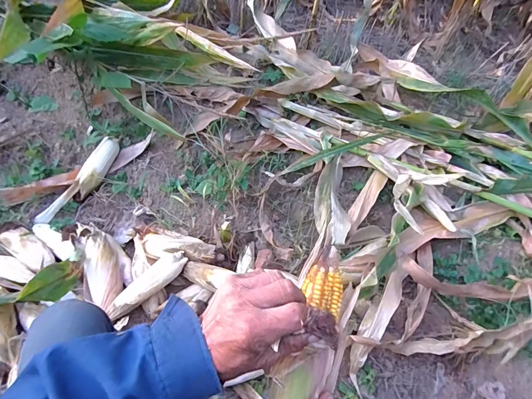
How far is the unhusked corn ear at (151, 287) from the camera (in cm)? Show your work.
Edges: (109, 317), (182, 255)
Actual size ≈ 26.3 cm
Size in pixels = √((182 − 109)² + (317 − 255)²) = 96 px
Focal length ≈ 340 px
Depth = focal length × actual size / size in pixels = 340 × 26.3 / 96 = 93.1 cm
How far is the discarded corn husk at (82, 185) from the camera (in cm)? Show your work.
Edges: (116, 140), (44, 223)
Actual size ≈ 37.0 cm
Size in pixels = √((116 − 44)² + (223 − 140)²) = 110 px
Depth = focal length × actual size / size in pixels = 340 × 37.0 / 110 = 114.4 cm
